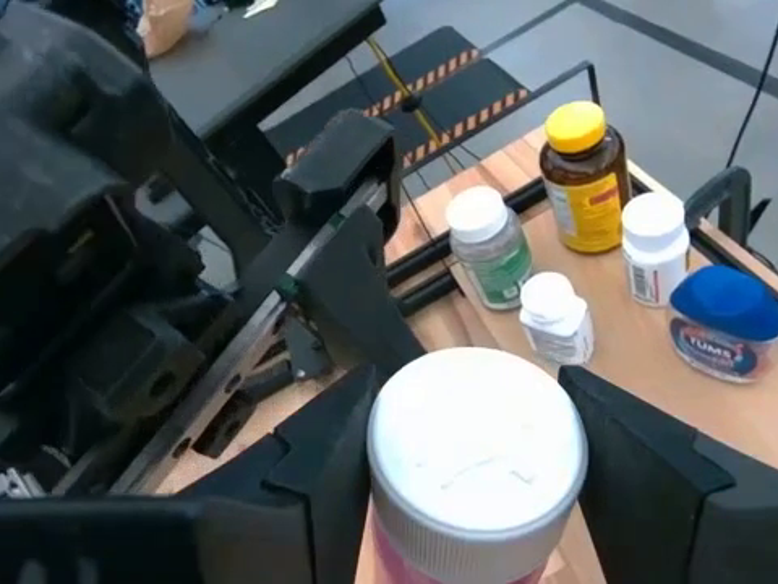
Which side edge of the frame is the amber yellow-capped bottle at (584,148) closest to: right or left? right
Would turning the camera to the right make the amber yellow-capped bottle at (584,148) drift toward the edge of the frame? no
